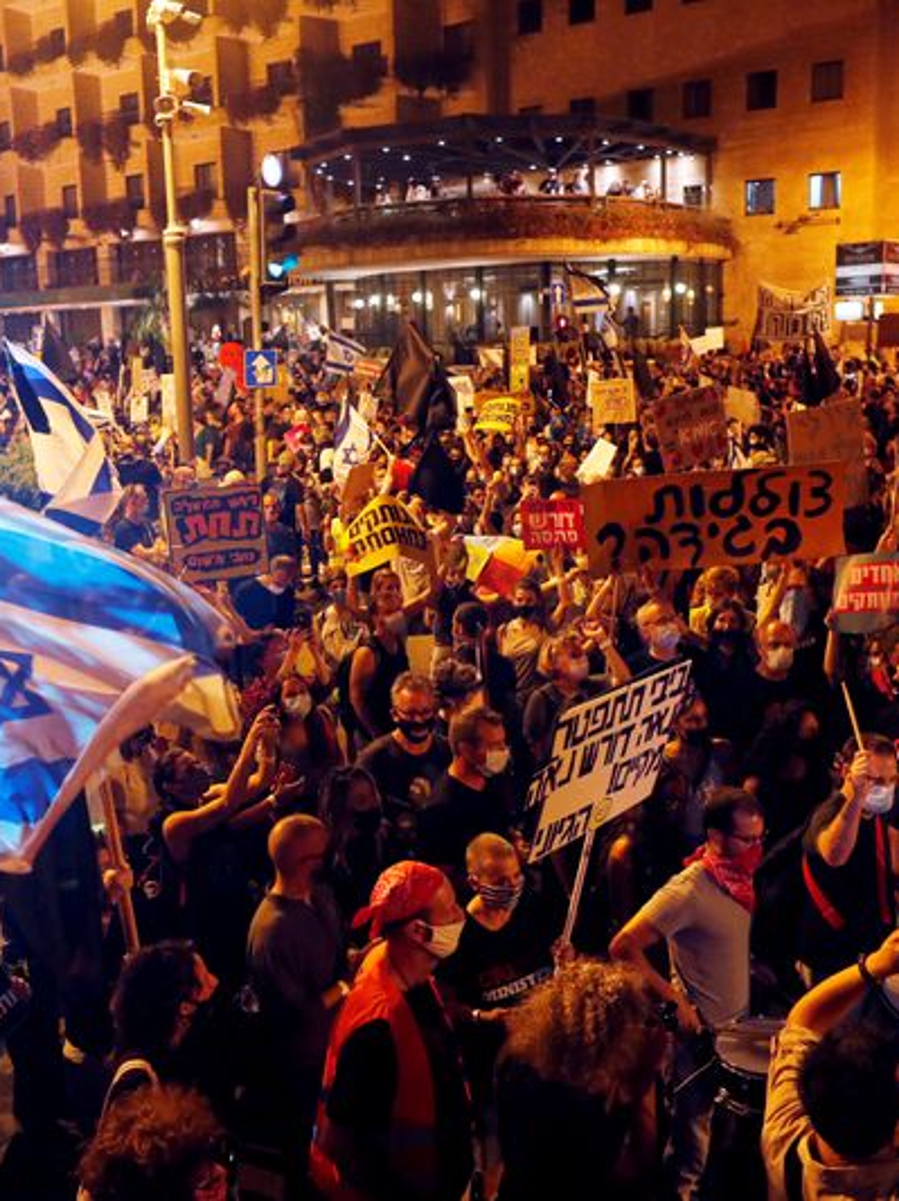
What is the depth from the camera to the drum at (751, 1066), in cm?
434.0
